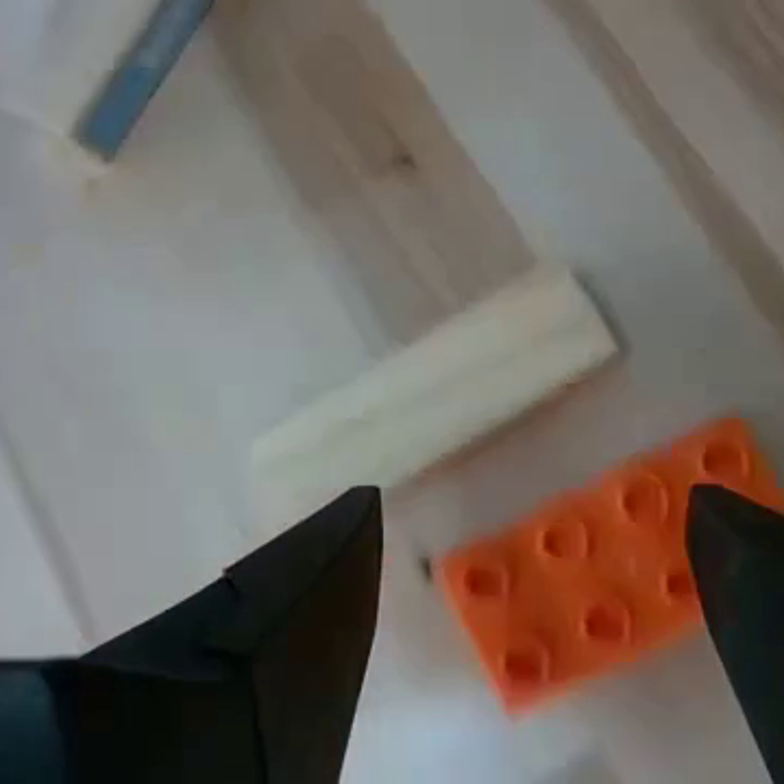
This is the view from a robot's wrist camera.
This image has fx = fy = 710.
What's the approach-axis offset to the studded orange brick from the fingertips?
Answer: It's 1.4 centimeters.
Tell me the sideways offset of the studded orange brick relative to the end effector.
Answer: My estimate is 0.9 centimeters right.
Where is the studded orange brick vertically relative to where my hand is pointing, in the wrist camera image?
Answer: Target offset 2.3 centimeters down.
